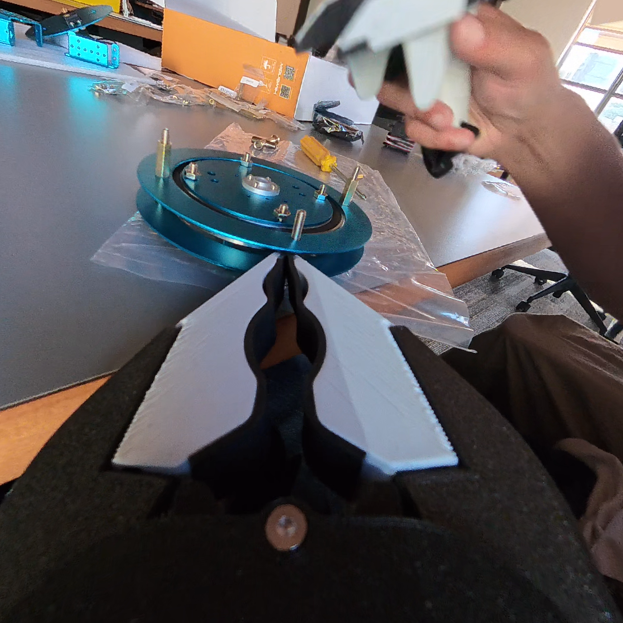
Find the depth of the point at 301,239. (Unit: cm)
15.2 cm
The round blue anodised metal wheel located at 252,206 and the point at 10,512: distance, in cm?
13.2 cm
How far into the scene is the round blue anodised metal wheel located at 252,206, counting from the camera, in cm?
16.0 cm
